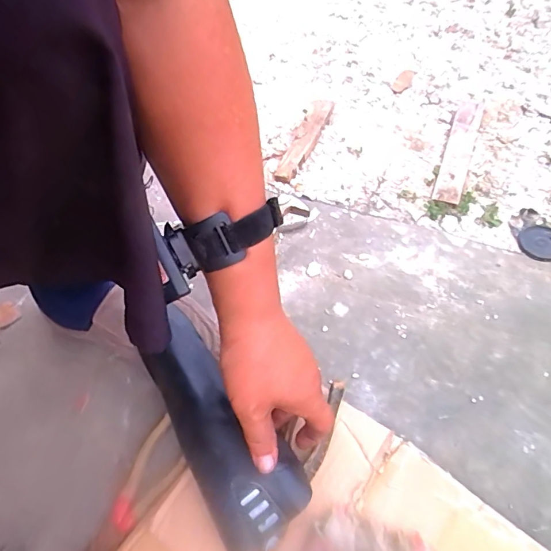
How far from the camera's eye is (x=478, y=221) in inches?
24.14

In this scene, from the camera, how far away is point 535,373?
47.1 cm

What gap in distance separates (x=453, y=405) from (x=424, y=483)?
101 mm

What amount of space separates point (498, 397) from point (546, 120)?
50.1 cm

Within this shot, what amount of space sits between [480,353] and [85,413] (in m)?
0.452

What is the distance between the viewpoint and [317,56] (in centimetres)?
90.9

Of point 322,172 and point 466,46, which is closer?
point 322,172

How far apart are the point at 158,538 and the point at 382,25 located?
0.984m

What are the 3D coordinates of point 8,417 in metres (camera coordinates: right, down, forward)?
(-0.313, 0.167, 0.515)

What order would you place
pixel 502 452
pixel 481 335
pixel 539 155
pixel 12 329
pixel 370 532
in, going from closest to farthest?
pixel 370 532 → pixel 502 452 → pixel 481 335 → pixel 12 329 → pixel 539 155

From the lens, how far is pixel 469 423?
1.475 feet

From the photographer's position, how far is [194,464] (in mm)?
392

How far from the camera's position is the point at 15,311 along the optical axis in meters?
0.567

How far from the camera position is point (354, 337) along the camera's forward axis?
1.695 ft

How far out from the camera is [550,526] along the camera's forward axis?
393 mm

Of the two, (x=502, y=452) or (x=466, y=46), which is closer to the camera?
(x=502, y=452)

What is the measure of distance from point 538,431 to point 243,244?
36.9 cm

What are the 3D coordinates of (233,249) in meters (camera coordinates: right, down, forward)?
(-0.029, -0.017, 0.298)

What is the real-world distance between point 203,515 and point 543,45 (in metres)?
0.972

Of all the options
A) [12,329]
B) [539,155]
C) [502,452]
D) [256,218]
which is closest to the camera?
[256,218]

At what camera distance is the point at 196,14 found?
24.4 cm

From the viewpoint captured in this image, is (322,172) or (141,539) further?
(322,172)

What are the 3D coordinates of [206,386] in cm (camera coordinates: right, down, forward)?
(-6.5, 10.4, 41.0)
